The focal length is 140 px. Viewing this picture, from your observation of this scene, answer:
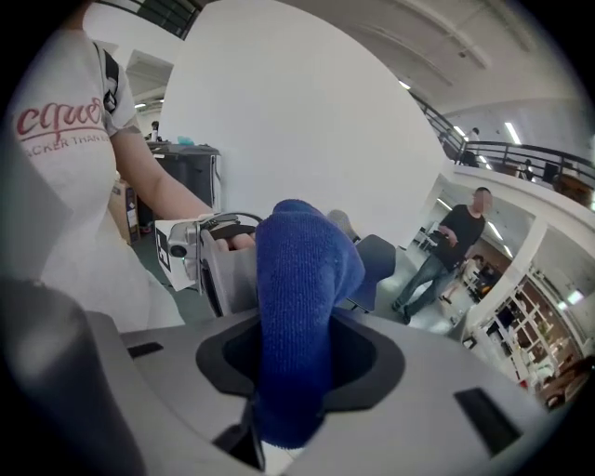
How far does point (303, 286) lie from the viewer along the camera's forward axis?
0.08 meters

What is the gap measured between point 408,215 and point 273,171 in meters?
1.76

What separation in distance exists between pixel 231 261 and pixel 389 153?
1.81 m

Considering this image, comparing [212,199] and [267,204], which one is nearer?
[212,199]

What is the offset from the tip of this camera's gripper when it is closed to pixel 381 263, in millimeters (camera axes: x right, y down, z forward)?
(754, 178, 1070)

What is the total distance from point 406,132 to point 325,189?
3.797 ft

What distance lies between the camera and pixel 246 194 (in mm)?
1598

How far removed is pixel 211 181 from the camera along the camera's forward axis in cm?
123.1

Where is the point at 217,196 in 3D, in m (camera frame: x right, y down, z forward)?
(-0.966, -0.486, 1.452)

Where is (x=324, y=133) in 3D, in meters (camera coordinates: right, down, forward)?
(0.251, -1.076, 1.227)

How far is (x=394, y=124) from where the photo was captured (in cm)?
108.5

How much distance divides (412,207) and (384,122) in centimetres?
107.9

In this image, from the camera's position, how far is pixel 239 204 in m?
1.66

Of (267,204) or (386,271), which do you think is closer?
(386,271)

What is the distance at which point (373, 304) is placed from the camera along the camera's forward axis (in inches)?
39.91

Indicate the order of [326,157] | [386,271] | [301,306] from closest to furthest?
1. [301,306]
2. [386,271]
3. [326,157]

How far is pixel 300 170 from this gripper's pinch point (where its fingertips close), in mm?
1544

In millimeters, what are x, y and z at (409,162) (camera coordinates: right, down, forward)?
(1255, -879, 1254)

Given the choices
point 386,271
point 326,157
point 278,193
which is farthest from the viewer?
point 278,193

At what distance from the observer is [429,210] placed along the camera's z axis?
3859 mm

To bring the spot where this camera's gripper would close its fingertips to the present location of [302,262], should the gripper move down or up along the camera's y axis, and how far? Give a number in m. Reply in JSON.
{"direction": "up", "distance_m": 0.039}

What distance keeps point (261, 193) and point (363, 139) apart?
127.6cm

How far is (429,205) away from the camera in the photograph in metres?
3.78

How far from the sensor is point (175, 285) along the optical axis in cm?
14.1

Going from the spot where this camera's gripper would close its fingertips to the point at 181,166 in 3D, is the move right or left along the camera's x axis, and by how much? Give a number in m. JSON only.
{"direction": "left", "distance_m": 0.946}

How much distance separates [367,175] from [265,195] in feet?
3.92

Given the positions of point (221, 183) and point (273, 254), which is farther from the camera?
point (221, 183)
